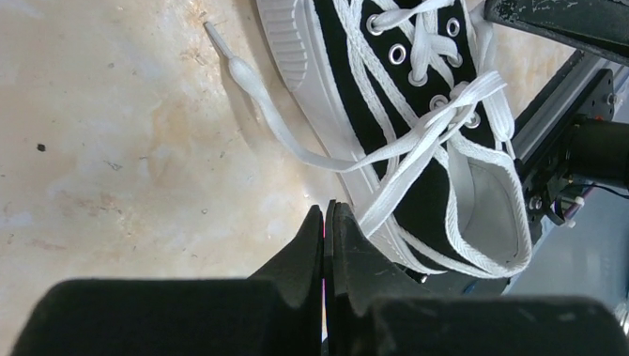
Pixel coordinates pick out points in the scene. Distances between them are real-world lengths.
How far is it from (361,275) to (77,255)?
5.55 inches

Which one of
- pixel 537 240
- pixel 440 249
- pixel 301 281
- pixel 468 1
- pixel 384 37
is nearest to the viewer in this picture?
pixel 301 281

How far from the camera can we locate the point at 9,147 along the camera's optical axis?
0.15 meters

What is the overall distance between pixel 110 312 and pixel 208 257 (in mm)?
183

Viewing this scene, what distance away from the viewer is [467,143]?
0.658ft

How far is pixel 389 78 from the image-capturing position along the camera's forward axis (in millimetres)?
179

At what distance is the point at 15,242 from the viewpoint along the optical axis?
159mm

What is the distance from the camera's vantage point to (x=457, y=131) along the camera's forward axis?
0.20 m

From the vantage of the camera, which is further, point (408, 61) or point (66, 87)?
point (408, 61)

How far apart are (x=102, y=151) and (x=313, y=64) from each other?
0.313ft

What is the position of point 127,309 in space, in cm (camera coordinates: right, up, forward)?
(-1.5, -1.0, 3.3)

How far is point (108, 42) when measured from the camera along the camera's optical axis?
158 mm

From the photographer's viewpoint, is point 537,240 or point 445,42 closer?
point 445,42

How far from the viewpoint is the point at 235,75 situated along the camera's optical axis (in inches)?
7.50

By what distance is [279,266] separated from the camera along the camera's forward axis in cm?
9.0

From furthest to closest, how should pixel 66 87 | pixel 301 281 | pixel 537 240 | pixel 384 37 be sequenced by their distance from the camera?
1. pixel 537 240
2. pixel 384 37
3. pixel 66 87
4. pixel 301 281

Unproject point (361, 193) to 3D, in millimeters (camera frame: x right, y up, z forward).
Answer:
(27, -9, 230)

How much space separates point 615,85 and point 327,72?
0.44 metres

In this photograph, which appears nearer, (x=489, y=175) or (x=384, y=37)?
(x=384, y=37)

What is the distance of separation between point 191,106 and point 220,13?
0.04 metres

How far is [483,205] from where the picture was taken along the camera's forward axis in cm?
25.2

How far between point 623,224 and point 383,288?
2.303 ft

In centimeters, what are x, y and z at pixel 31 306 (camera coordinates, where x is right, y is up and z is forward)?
(-11.4, -5.2, 16.9)
